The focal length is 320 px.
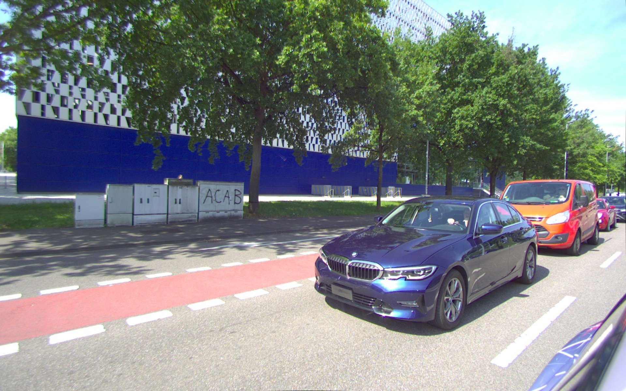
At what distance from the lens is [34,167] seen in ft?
68.8

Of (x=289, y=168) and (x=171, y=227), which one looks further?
(x=289, y=168)

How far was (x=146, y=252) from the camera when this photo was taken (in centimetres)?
792

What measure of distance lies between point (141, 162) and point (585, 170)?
215 feet

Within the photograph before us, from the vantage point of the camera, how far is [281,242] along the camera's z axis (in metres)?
9.44

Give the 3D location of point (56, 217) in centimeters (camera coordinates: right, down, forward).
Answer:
(-882, 85, 1130)

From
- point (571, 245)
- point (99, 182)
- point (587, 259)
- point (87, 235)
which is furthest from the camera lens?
point (99, 182)

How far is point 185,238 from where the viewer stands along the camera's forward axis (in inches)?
383

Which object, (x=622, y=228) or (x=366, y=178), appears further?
(x=366, y=178)

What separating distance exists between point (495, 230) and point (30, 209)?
16.6m

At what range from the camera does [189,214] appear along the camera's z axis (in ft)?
42.2

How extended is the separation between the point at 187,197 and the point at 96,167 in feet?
48.8

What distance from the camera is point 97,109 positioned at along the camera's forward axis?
28394 mm

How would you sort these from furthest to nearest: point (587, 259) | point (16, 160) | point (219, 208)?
point (16, 160)
point (219, 208)
point (587, 259)

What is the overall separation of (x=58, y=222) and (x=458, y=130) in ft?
82.8

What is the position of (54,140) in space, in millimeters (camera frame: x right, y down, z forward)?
(-16953, -3290, 21599)

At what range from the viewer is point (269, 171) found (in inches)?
1288

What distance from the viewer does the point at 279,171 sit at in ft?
110

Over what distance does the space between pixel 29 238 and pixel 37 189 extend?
52.4 feet

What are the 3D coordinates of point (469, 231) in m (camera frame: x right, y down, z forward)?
(2.12, 0.51, 4.25)

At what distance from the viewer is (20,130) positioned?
20.5 metres

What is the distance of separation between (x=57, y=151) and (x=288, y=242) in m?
20.7

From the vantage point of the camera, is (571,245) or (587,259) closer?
(587,259)
